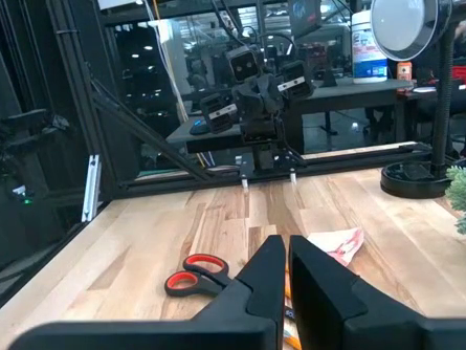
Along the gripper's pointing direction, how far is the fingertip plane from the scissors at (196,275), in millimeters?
253 millimeters

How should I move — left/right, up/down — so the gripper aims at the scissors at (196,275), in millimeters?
Left 85 millimeters; down 183 millimeters

